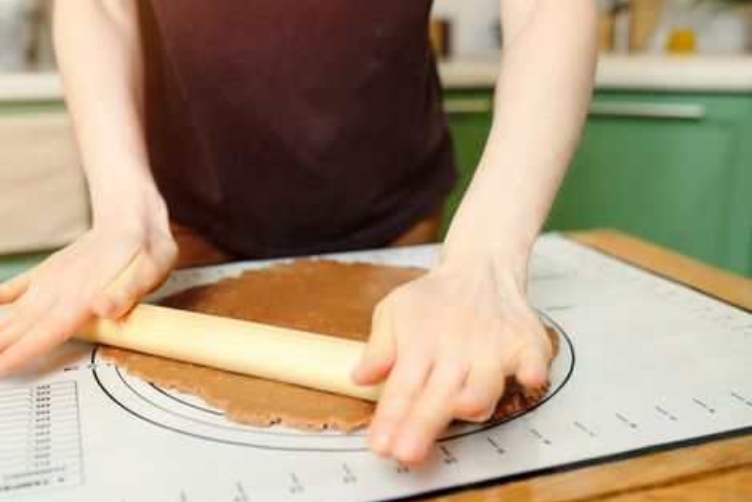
What's the minimum gripper opening that fits around the wooden rolling pin seen at (238, 347)? Roughly is fine. Answer: About 1 inch
Tell me how long the brown dough seen at (300, 311) is, end to end. Roughly is fine. Answer: About 12 inches
Checking: how far is the brown dough seen at (300, 311) from my camera right now? Roughly is fine. Answer: About 30 inches
